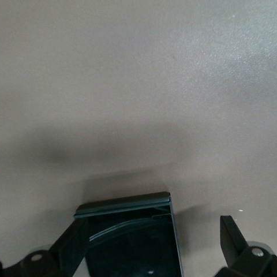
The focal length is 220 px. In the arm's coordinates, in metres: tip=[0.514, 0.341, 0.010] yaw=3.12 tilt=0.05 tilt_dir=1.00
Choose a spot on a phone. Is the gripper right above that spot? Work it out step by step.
Phone: at (130, 239)
Where the gripper would land: (154, 218)
Error right in the picture ≈ -0.019 m
Error up in the picture ≈ -0.017 m
Picture right, in the arm's axes = (cos(yaw), sin(yaw)) = (cos(3.12), sin(3.12)) = (-1.000, 0.022)
Picture up, in the arm's axes = (-sin(yaw), cos(yaw)) = (-0.022, -1.000)
Move = error right · picture right + error up · picture up = -0.019 · (-1.000, 0.022) + (-0.017) · (-0.022, -1.000) = (0.019, 0.017) m
Goal = tip + move = (0.514, 0.341) + (0.019, 0.017) = (0.533, 0.358) m
Distance to move = √(0.019² + 0.017²) = 0.025 m
Lined up (within 0.02 m)? 0.025 ≥ 0.02, so no
